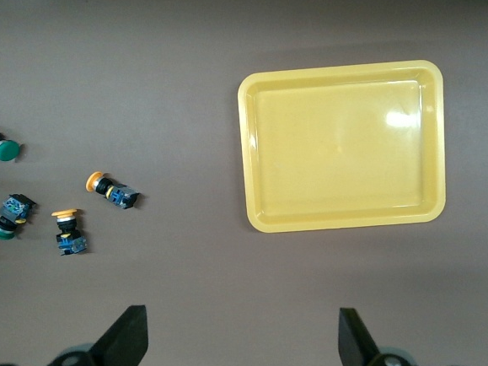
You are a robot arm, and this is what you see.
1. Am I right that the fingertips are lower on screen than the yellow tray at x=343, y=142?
yes
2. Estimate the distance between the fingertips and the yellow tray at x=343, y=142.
roughly 45.0 centimetres
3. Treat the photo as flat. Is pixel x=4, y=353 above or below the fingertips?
below
